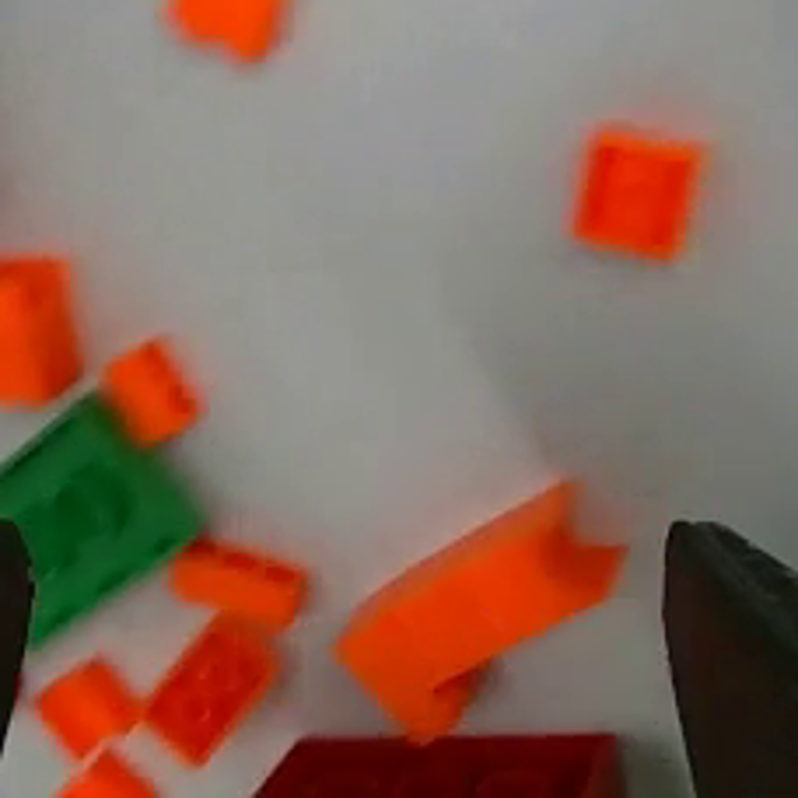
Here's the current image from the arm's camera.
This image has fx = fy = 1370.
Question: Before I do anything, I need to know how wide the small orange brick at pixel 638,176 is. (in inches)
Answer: Around 0.6in

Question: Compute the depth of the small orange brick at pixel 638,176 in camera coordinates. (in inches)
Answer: Around 7.6in

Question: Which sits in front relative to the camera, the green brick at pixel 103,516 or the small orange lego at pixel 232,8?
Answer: The small orange lego

